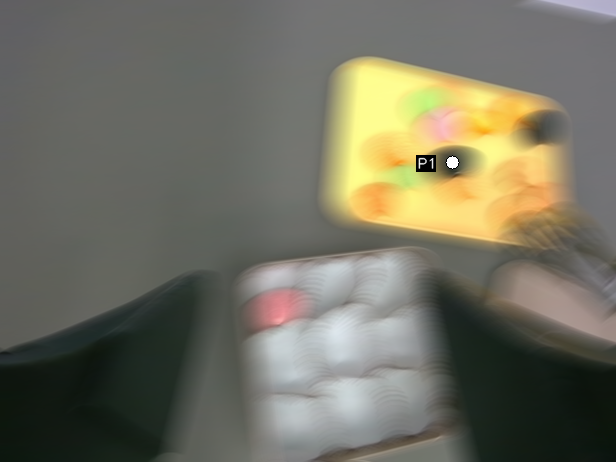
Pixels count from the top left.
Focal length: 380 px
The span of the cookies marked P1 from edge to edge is five centimetres.
